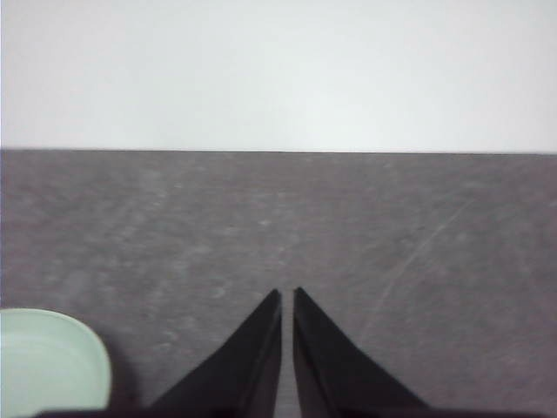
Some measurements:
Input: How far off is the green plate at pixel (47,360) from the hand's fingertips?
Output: Approx. 24.4 centimetres.
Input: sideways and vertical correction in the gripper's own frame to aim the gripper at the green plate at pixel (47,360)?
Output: Left 17.0 centimetres, down 13.1 centimetres.
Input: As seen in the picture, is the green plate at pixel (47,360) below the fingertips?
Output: Yes.
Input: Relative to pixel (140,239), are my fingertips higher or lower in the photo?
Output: Lower.
